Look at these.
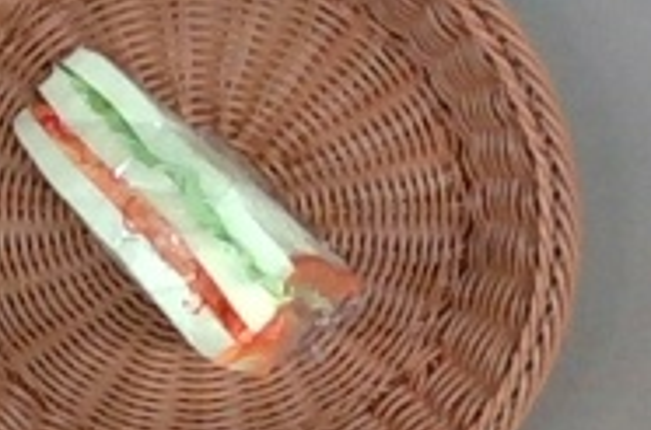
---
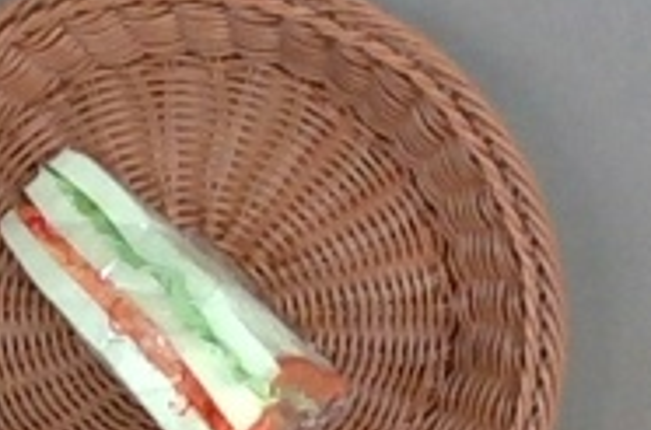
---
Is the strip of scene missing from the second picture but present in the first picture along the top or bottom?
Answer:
bottom
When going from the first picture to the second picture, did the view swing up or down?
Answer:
up
